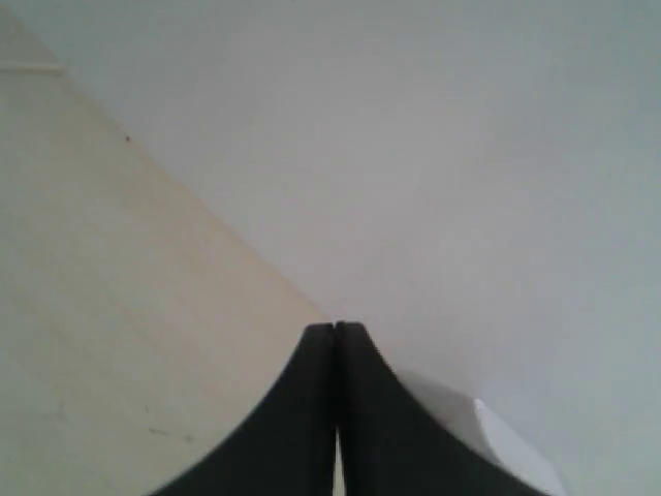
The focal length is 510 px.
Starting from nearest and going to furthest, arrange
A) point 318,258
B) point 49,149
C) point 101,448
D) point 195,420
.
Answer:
point 101,448
point 195,420
point 49,149
point 318,258

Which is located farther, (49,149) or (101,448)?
(49,149)

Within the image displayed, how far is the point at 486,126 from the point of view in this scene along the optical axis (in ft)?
1.933

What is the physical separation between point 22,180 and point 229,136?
25.9 centimetres

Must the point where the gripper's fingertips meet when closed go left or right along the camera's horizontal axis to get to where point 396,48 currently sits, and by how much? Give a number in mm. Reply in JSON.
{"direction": "right", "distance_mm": 76}

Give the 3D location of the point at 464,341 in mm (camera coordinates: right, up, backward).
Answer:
(185, -158, -693)

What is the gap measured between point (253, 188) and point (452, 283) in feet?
0.962

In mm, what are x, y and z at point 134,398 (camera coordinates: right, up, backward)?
(-144, -129, -382)

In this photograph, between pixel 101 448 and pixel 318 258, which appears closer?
pixel 101 448

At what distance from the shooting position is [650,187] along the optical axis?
22.30 inches

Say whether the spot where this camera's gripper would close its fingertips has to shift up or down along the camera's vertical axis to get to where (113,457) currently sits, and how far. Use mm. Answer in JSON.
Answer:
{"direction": "down", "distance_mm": 119}

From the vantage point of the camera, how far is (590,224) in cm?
60.3

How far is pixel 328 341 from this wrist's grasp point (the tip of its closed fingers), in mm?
18

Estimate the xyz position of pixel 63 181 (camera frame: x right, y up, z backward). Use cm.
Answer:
(-26.7, 4.4, -51.8)

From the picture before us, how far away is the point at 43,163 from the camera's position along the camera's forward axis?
512 millimetres

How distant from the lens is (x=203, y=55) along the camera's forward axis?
2.091ft

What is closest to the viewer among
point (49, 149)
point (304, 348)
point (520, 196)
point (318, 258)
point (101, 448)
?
point (304, 348)

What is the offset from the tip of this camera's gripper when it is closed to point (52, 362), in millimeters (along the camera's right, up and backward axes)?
(-192, -62, -234)

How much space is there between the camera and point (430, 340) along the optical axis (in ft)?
2.311

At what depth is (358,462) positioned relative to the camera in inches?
2.74

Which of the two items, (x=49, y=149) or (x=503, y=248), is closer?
(x=49, y=149)

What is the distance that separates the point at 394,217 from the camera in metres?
0.654

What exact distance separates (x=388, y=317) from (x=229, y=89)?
14.59 inches

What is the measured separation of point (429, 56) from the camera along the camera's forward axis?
57.8cm

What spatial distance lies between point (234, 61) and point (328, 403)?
0.601 metres

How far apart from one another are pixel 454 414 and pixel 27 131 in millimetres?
650

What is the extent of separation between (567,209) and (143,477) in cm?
51.6
